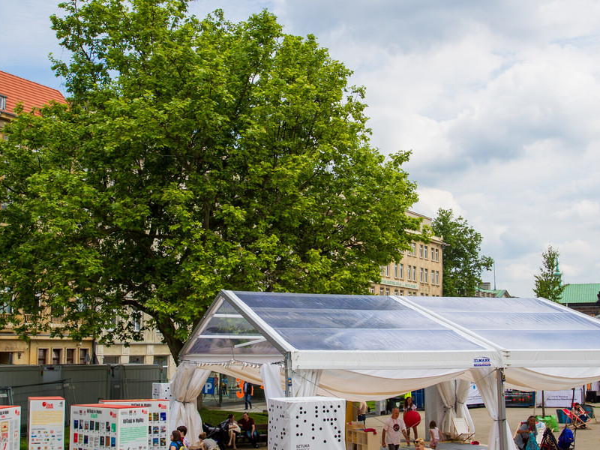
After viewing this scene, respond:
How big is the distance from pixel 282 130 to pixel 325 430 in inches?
635

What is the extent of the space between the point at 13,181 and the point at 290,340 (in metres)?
15.8

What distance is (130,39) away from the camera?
91.2 feet

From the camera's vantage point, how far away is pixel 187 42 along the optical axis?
85.7 feet

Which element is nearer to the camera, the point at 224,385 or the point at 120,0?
the point at 120,0

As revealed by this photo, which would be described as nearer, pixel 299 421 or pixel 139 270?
pixel 299 421

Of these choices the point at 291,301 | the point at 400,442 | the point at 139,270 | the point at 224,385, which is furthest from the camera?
the point at 224,385

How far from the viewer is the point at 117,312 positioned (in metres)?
27.4

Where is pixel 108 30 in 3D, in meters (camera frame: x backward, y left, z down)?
(-28.03, 6.92, -7.04)

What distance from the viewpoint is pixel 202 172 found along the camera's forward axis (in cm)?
2728

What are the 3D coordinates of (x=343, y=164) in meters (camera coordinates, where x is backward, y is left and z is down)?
(-27.89, -1.61, -2.21)

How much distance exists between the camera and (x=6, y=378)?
2982 centimetres

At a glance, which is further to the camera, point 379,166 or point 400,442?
point 379,166

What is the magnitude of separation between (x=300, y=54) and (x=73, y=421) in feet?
53.1

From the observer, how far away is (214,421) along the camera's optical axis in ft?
106

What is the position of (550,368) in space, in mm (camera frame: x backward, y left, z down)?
(-18516, -6162, 3531)

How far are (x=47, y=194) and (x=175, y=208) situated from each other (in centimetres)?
388

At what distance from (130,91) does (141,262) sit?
609 cm

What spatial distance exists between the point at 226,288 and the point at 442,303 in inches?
282

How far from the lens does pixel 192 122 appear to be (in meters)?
24.6

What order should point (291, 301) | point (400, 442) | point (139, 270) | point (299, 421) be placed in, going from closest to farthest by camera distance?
1. point (299, 421)
2. point (291, 301)
3. point (400, 442)
4. point (139, 270)

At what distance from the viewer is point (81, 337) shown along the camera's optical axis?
2619 cm

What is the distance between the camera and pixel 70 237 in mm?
24636
